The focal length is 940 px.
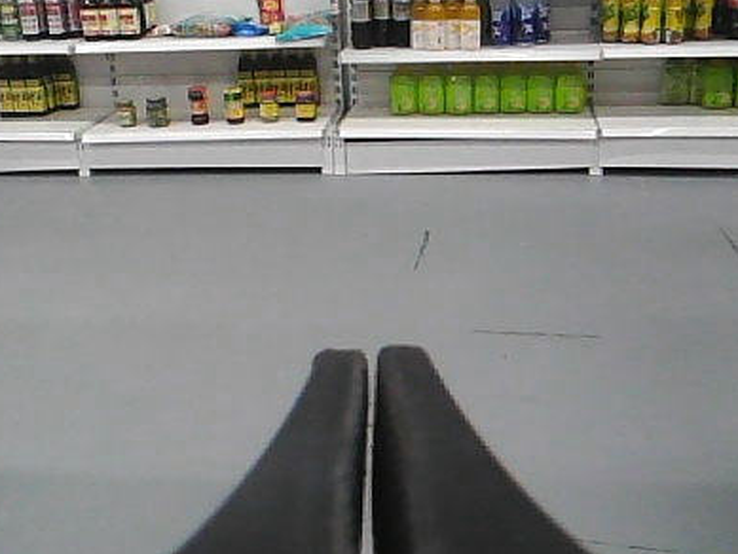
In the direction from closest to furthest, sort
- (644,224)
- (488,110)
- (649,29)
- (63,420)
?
(63,420), (644,224), (649,29), (488,110)

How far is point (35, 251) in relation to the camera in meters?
2.690

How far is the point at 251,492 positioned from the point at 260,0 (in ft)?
11.244

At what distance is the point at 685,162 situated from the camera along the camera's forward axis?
3.075m

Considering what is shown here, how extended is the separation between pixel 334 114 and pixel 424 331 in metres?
1.448

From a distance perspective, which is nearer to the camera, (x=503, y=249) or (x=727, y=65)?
(x=503, y=249)

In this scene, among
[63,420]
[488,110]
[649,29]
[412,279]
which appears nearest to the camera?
[63,420]

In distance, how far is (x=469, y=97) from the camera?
325.6 centimetres

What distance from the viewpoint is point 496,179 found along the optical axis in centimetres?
311.2

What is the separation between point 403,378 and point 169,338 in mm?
2109

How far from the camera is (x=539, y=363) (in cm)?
201.1

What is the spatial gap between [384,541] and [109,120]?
11.629 feet

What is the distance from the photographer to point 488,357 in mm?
2044

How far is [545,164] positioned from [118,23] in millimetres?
1549

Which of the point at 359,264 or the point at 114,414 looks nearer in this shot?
the point at 114,414

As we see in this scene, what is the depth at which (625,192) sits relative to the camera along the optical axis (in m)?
2.956

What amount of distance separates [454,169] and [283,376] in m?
1.397

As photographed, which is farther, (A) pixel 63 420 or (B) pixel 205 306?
(B) pixel 205 306

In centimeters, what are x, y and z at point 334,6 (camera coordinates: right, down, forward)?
(-12.5, -98.6, 335.1)

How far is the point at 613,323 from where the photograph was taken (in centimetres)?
216.8

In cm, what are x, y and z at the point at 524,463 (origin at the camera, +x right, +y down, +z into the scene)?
(27.3, 32.7, 169.9)

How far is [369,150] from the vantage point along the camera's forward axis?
10.460ft

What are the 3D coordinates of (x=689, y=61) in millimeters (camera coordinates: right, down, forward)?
(1114, -748, 3219)
